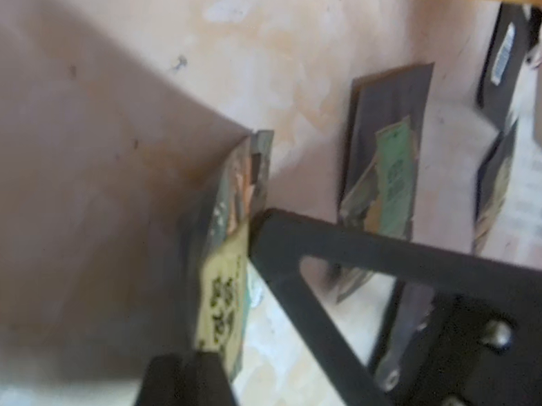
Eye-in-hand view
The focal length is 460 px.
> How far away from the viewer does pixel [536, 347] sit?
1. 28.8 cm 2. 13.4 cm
2
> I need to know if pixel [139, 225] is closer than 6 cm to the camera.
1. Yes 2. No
2
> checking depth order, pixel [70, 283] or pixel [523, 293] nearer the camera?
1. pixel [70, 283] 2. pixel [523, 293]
1
